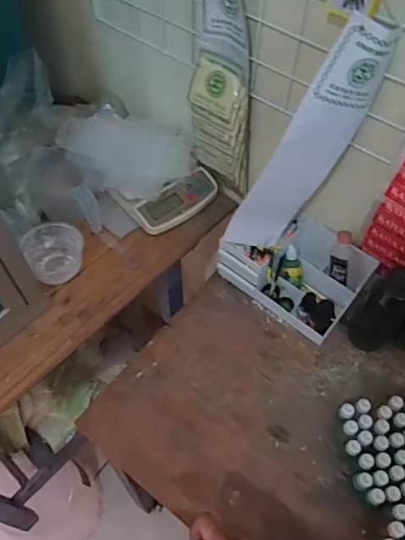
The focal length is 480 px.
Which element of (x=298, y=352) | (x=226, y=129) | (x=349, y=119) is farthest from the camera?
(x=298, y=352)

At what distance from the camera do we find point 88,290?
779 mm

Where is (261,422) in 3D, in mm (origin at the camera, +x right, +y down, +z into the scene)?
(91, 238, 751)

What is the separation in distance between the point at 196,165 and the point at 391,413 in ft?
1.704

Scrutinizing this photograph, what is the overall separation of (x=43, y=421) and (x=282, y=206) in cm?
74.6

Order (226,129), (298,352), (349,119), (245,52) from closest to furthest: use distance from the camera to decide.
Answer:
(349,119) < (245,52) < (226,129) < (298,352)

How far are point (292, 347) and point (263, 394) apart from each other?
10.1cm

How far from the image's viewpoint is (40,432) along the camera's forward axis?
1.090 metres

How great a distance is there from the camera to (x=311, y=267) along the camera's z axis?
2.983 feet

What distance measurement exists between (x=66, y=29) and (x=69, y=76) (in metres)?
0.115

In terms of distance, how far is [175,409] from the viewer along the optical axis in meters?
0.733

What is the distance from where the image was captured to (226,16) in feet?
2.160

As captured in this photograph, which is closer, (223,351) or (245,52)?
(245,52)

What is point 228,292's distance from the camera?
0.869 m

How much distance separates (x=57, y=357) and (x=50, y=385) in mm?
432

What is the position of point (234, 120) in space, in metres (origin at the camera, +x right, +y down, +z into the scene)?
(0.049, -0.227, 0.728)

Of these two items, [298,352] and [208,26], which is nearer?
[208,26]

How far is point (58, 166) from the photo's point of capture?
84.4cm

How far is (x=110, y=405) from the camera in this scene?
0.750m

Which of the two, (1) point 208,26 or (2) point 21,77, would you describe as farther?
(2) point 21,77

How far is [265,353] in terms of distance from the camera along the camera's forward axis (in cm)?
80.8

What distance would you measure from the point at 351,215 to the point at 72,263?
0.465 metres

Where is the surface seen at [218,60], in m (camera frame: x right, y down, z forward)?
(0.024, -0.309, 0.705)
